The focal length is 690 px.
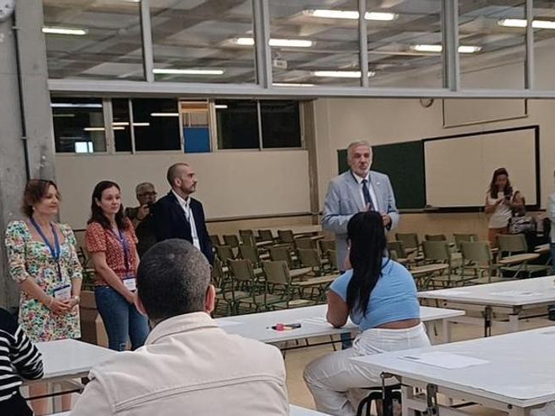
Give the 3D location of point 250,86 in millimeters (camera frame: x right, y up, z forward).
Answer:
(-226, 998, 5711)

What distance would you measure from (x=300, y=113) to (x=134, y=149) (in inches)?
138

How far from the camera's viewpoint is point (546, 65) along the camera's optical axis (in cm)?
757

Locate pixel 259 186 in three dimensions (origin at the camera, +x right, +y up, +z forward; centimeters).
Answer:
(-34, 39, 1286)

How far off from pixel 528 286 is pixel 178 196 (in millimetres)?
2424

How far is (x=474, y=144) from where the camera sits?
10.9m

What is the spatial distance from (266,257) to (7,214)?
5.48 meters

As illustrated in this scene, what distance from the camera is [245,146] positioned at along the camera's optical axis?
12.9 meters

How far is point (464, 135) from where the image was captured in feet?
36.4

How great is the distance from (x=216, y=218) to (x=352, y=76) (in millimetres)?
6542

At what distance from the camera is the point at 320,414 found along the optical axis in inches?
85.4

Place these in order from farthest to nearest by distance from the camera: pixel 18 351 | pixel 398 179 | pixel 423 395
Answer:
pixel 398 179
pixel 423 395
pixel 18 351

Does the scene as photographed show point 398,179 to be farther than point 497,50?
Yes

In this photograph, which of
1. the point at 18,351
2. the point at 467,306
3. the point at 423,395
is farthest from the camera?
the point at 467,306

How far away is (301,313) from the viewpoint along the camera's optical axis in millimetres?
3976

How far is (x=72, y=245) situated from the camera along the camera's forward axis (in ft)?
13.2

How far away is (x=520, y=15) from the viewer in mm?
7193

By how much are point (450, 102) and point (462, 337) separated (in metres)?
5.95

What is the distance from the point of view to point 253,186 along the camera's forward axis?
42.1ft

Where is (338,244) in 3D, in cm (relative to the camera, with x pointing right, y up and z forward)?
(43, -26, 488)

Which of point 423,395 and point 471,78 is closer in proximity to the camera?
point 423,395

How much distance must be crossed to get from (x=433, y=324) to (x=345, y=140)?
362 inches

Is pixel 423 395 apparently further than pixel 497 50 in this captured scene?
No
